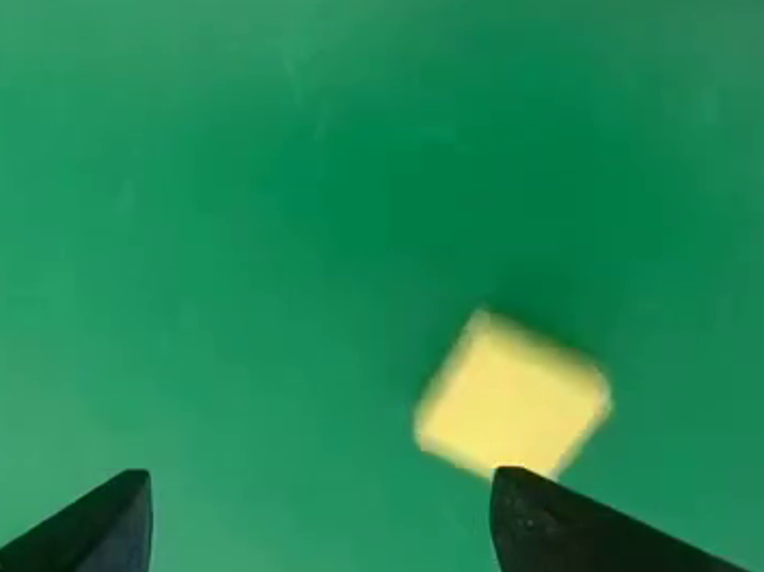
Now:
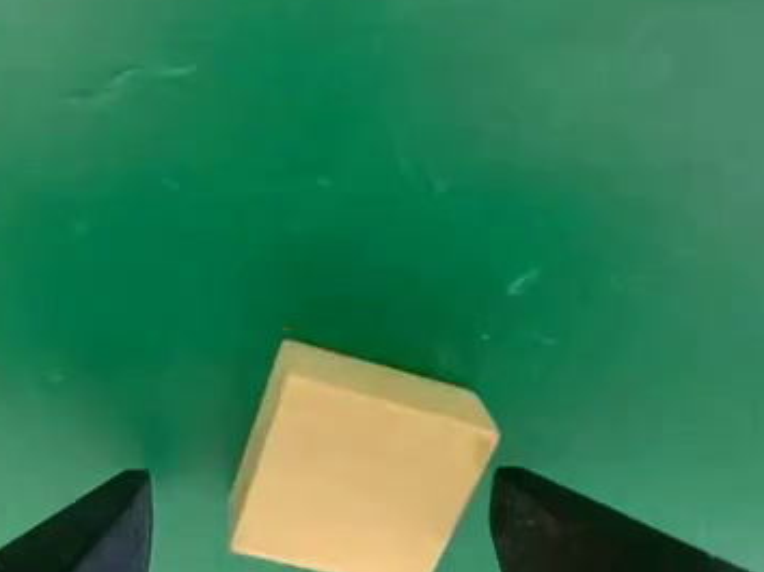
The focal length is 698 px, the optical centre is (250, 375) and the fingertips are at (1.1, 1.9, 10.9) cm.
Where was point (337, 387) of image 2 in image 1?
[504, 356]
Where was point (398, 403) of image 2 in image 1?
[541, 371]
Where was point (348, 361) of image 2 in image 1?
[519, 331]
